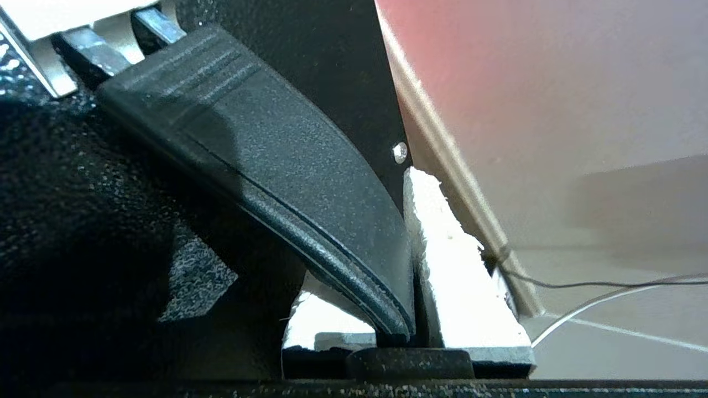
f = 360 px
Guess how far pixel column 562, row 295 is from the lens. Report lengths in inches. 21.7
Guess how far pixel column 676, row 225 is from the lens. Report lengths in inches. 14.2
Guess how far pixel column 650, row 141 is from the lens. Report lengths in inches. 12.0
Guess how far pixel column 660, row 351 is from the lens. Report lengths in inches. 20.8
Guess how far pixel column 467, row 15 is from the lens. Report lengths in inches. 11.3
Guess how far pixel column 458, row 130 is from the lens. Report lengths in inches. 15.1
